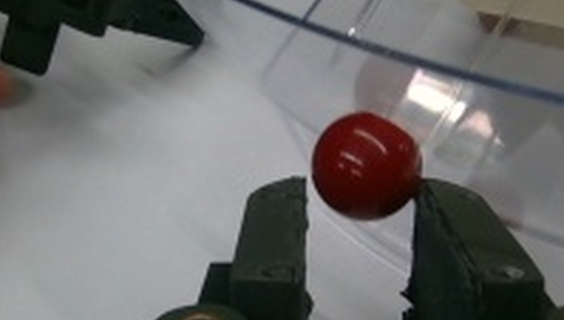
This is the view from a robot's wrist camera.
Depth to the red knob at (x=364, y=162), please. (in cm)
~10.0cm
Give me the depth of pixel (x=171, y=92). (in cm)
~25.8cm
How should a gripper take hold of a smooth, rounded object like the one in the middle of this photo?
Centre the jaws on either side of it and close them gently so it doesn't slip out.
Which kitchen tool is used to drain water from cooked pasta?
A colander
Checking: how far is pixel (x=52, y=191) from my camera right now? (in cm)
~23.2cm
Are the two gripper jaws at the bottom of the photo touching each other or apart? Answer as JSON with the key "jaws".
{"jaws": "apart"}
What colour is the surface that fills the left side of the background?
White or pale grey
